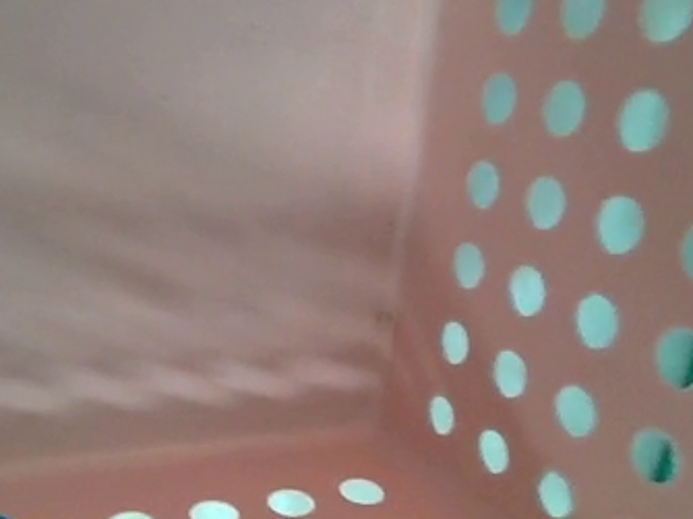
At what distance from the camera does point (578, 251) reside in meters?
0.129

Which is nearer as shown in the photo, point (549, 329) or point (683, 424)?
point (683, 424)

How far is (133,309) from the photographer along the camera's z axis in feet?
0.484

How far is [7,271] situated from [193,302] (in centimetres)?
3.4

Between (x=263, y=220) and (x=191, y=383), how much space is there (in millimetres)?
35

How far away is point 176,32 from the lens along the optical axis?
5.39 inches

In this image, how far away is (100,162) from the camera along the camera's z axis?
13.7 centimetres

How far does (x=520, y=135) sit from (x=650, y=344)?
44mm

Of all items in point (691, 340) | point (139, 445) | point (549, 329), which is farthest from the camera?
point (139, 445)

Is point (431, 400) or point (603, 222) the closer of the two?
point (603, 222)

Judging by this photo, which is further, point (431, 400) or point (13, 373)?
point (431, 400)

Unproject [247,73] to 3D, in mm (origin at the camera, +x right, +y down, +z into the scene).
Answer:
(-17, -32, 144)

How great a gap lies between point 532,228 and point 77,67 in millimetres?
79

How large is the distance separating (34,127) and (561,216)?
3.39 inches

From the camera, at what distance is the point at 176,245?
0.147m

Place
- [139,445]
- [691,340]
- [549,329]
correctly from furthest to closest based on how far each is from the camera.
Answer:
1. [139,445]
2. [549,329]
3. [691,340]

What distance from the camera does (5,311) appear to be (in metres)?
0.137

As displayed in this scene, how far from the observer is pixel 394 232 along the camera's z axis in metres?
0.166

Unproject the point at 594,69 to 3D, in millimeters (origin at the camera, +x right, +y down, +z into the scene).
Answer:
(38, -29, 130)

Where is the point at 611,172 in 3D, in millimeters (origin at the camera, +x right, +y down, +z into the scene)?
(40, -13, 126)

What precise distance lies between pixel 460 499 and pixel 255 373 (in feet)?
0.154

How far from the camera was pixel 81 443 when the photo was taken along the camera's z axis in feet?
0.493

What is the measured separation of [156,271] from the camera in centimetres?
14.7
